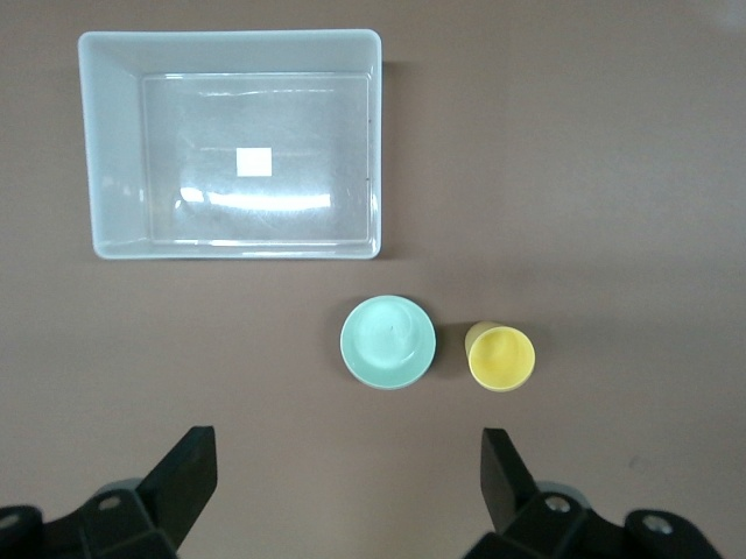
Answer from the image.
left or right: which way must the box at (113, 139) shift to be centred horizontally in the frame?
right
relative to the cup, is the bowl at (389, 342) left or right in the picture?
left
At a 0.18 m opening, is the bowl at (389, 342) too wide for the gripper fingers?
no
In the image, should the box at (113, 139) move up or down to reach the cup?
down
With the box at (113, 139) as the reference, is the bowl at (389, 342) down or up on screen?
down
